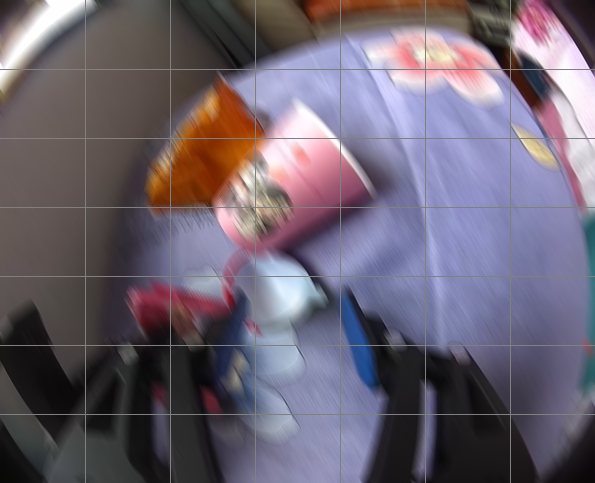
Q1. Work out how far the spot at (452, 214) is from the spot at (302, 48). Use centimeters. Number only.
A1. 88.2

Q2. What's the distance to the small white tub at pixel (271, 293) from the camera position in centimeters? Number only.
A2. 14.8

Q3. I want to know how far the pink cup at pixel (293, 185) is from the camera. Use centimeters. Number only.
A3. 11.7

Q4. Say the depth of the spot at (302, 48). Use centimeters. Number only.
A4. 64.3

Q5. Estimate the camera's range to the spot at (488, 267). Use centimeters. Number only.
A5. 10.5

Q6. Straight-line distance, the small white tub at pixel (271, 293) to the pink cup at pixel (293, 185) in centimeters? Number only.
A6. 7.2

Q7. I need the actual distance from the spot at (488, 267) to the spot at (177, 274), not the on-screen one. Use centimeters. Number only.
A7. 26.7

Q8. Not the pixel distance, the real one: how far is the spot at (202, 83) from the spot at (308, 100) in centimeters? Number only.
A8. 65.5

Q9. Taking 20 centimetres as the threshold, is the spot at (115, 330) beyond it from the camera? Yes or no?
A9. yes

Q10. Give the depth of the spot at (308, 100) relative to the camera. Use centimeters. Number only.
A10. 20.3

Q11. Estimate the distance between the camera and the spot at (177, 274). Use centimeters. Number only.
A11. 21.3

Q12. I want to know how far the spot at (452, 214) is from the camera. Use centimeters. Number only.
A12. 12.2

